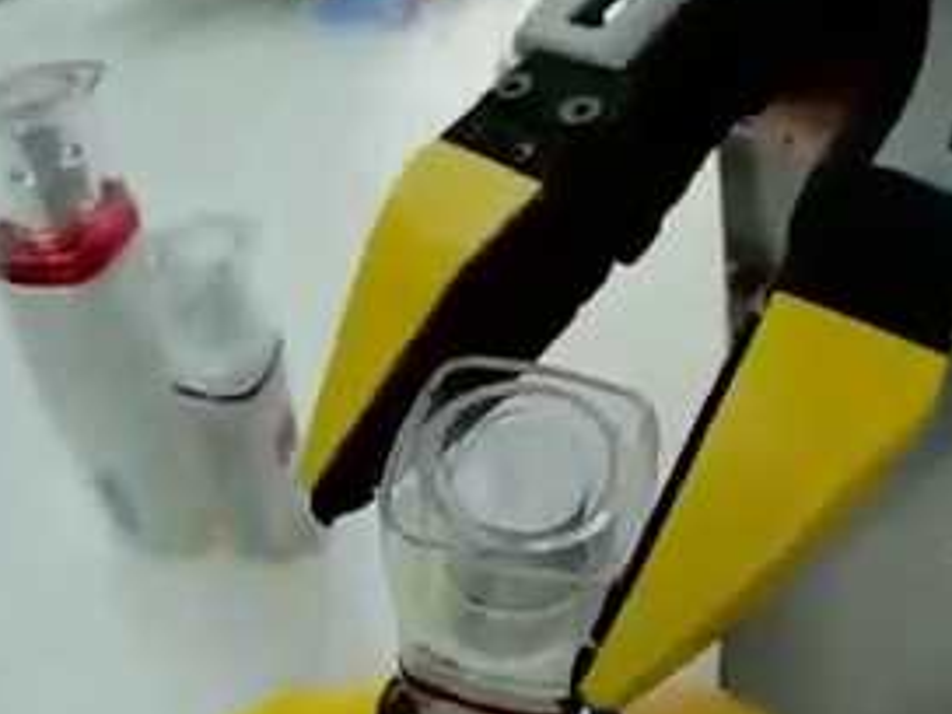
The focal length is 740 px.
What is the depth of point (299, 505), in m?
0.233
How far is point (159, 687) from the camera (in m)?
0.207
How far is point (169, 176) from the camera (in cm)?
45.8
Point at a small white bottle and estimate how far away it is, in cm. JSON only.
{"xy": [229, 355], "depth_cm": 18.5}
